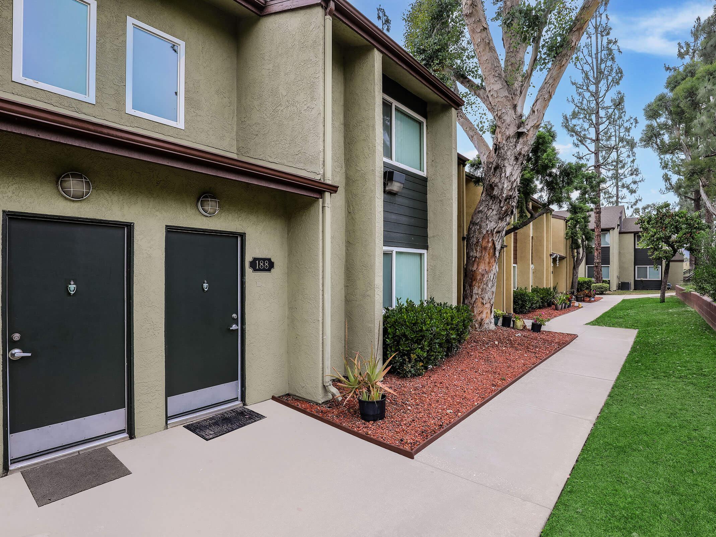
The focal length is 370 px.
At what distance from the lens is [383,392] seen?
508 cm

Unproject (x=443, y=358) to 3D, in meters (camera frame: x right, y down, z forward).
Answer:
(1.73, 1.83, 7.43)

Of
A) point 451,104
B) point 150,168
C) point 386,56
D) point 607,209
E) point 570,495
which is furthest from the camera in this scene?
point 607,209

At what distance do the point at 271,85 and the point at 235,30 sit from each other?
123 centimetres

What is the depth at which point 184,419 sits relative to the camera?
458 centimetres

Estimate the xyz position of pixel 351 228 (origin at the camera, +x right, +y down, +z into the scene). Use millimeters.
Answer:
(-99, -652, 6091)

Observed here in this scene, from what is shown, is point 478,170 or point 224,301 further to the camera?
point 478,170

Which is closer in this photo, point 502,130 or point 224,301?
point 224,301

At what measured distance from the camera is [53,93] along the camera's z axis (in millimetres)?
4164

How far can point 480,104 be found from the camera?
1267 cm

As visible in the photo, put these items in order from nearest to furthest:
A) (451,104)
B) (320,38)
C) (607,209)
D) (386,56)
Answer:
1. (320,38)
2. (386,56)
3. (451,104)
4. (607,209)

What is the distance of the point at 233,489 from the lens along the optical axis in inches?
130

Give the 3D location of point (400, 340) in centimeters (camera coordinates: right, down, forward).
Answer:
(74, 126, 646)

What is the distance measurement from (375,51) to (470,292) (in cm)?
680

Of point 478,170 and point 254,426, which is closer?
point 254,426

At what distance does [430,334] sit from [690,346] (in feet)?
22.4

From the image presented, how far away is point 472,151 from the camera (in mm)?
19199

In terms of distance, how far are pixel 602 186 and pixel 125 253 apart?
111 ft

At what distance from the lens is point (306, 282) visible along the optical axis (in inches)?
214

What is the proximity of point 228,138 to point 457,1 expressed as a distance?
9.14m

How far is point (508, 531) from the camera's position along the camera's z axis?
9.23 feet

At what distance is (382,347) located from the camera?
609 cm

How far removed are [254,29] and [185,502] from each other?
6.23 m
